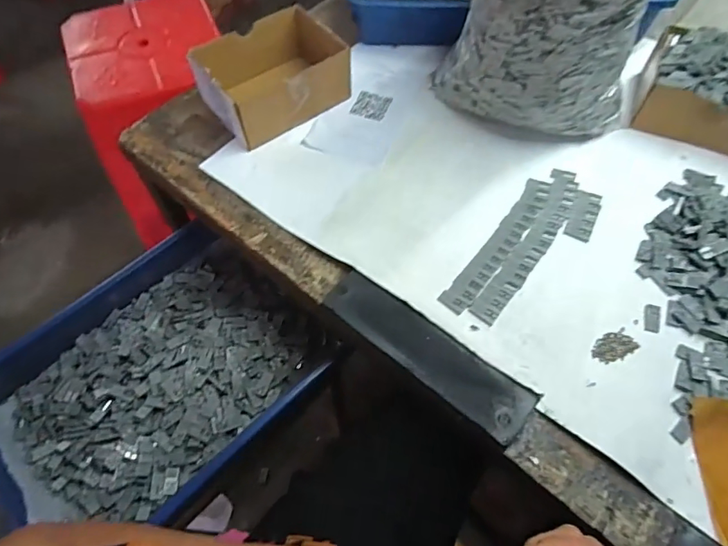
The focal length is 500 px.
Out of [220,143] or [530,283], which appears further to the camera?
[220,143]

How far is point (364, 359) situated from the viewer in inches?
22.77

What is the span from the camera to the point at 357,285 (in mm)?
498

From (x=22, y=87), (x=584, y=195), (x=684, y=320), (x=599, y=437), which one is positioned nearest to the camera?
(x=599, y=437)

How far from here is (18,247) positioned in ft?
4.381

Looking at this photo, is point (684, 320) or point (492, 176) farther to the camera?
point (492, 176)

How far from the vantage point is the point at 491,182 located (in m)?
0.588

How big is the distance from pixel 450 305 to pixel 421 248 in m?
0.074

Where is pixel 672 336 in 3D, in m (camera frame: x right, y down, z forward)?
(0.304, 0.062, 0.486)

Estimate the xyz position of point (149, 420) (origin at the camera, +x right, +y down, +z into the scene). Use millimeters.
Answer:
(-255, 175, 592)

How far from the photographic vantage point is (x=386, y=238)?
0.538 meters

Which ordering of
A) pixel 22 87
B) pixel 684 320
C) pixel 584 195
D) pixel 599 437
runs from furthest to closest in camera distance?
pixel 22 87 → pixel 584 195 → pixel 684 320 → pixel 599 437

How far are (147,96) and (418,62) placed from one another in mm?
522

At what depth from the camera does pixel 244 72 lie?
632 millimetres

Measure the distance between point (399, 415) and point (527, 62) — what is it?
407 mm

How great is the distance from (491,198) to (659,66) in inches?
10.50

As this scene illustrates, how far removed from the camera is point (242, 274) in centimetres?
69.3

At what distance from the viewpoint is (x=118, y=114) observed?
2.996 feet

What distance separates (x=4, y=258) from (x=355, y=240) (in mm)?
1248

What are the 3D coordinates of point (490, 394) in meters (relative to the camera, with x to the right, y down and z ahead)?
(0.114, 0.110, 0.446)

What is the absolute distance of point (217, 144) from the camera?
615mm

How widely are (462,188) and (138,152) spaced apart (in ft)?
1.294

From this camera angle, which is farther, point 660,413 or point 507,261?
point 507,261
